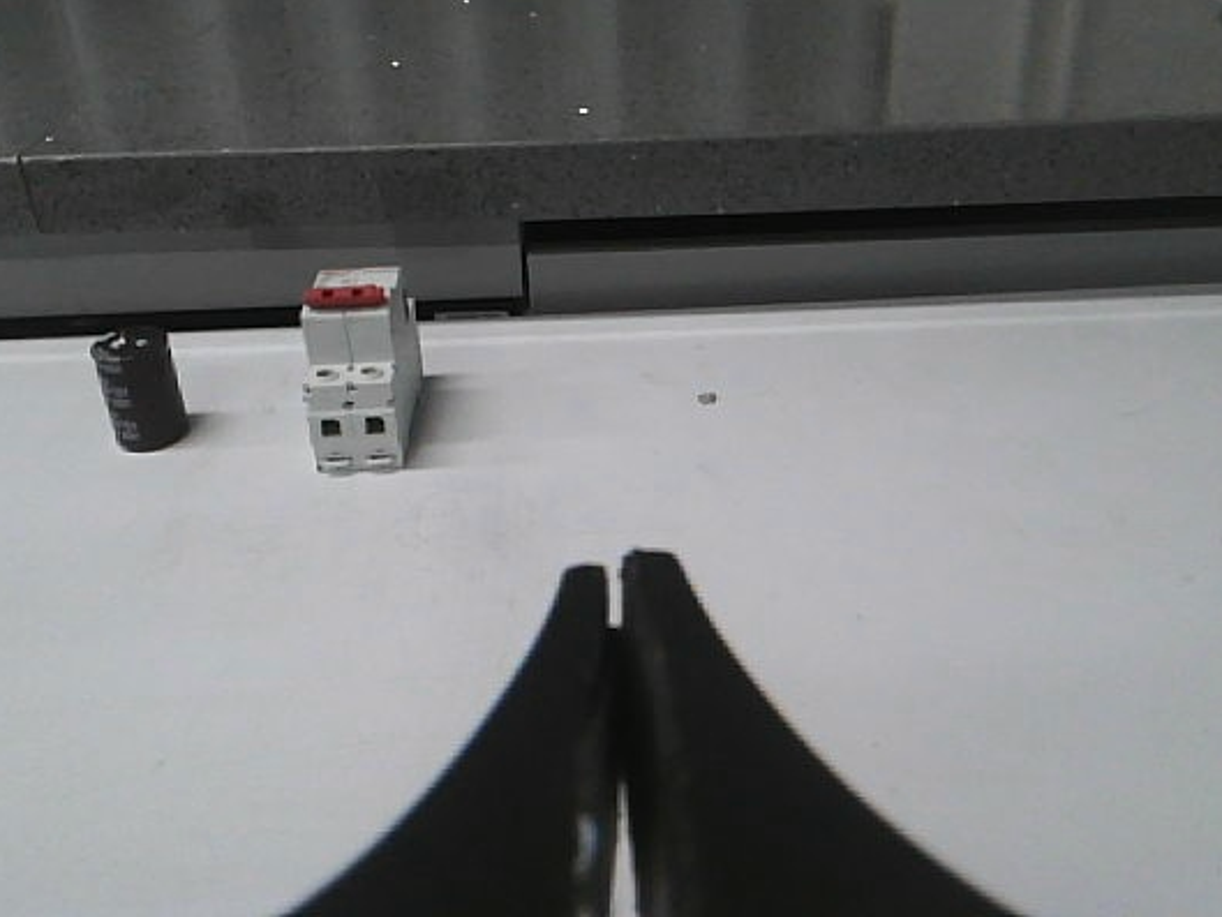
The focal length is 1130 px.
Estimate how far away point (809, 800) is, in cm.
7.2
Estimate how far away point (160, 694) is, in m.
0.360
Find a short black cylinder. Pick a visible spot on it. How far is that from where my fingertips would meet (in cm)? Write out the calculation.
Where the fingertips would meet: at (638, 647), depth ≈ 11.7 cm
Short black cylinder: at (137, 368), depth ≈ 47.0 cm
Forward = object depth − fingertip depth = 47.0 − 11.7 = 35.3 cm
Right of the fingertips ≈ -19.7 cm
Down from the fingertips ≈ -1.9 cm
Straight-line distance = √(forward² + right² + down²) = √(35.3² + (-19.7)² + (-1.9)²) = 40.5 cm
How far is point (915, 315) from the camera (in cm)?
57.5
